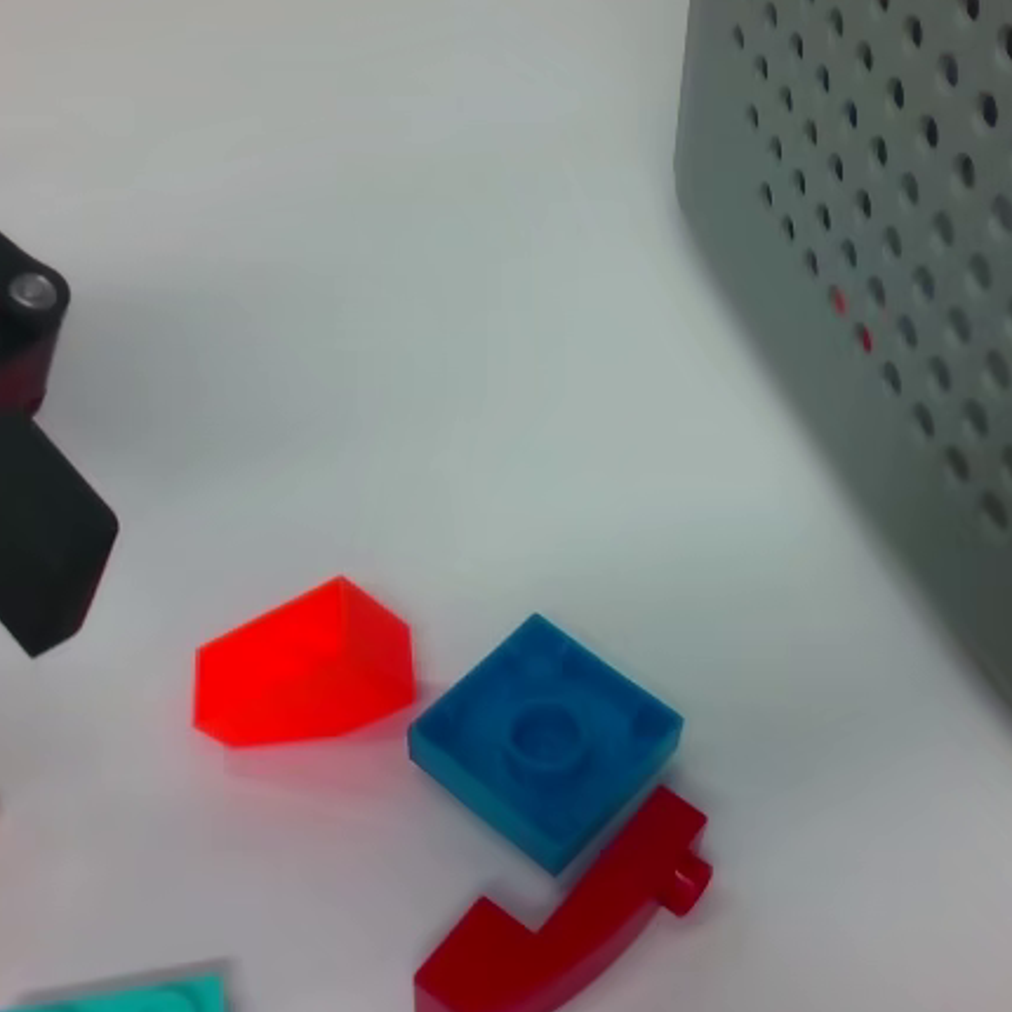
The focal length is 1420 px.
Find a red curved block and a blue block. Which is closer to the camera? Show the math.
Red curved block: pixel (500, 975), depth ≈ 20.1 cm
Blue block: pixel (542, 740), depth ≈ 22.9 cm
Comparison: 20.1 < 22.9
Closer: red curved block
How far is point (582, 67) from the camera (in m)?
0.37
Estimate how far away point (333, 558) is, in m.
0.27
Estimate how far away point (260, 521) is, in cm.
27.2
